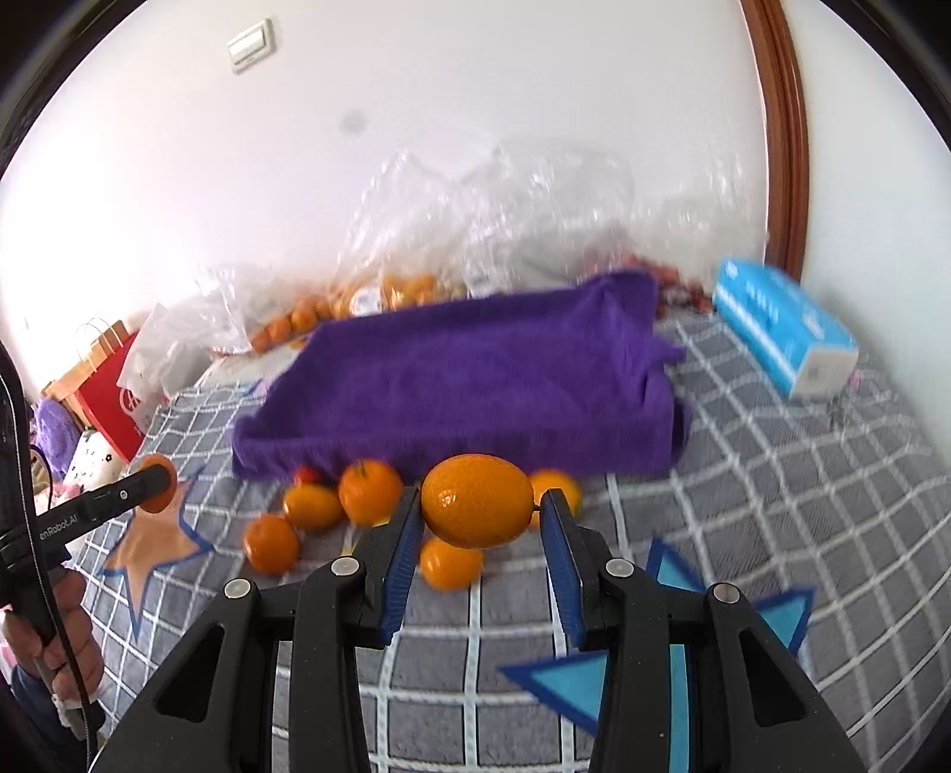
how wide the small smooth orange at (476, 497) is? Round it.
3 cm

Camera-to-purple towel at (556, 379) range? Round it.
30 cm

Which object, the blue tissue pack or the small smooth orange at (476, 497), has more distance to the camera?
the blue tissue pack

